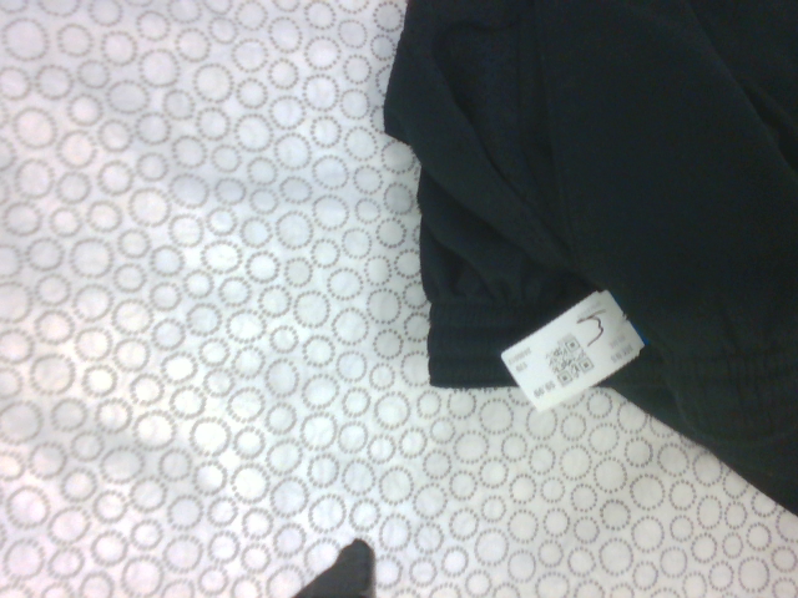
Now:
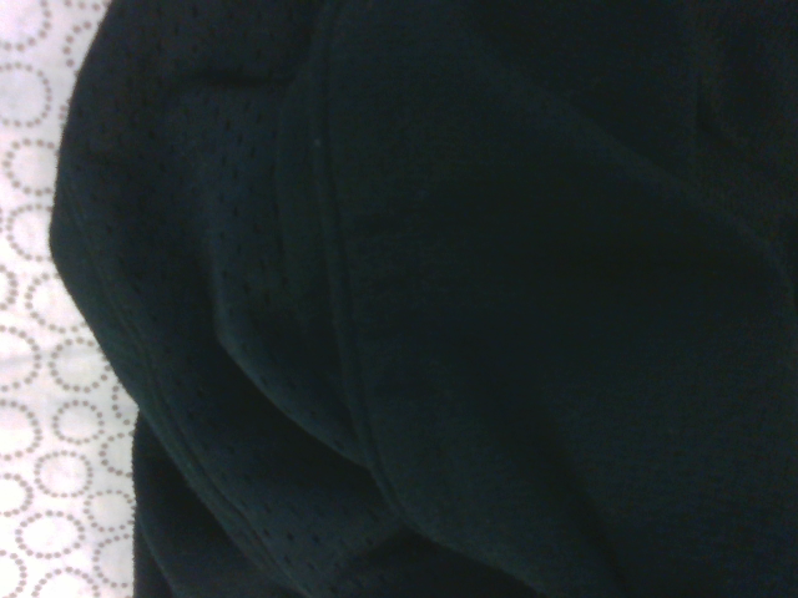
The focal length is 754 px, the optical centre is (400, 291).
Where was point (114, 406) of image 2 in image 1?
[384, 203]
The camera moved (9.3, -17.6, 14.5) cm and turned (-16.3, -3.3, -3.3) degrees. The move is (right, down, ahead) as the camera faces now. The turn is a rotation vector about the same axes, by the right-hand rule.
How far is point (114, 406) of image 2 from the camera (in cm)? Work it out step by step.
Match in image 1: (384, 203)
Lens distortion: small
With the camera's turn undone = (384, 203) rotated by (16.3, 3.3, 3.3) degrees = (440, -28)
Parallax in y = -28 - 406 = -434 px
Pixels from centre = -28 - 291 = -319 px
Depth = (focal length * move down - pixels from centre * move ahead) / parallax = (754 * (-17.6) - (-319) * 14.5) / (-434) = (-13270.4 - (-4625.5)) / (-434) = -8644.9 / (-434) = 19.9 cm
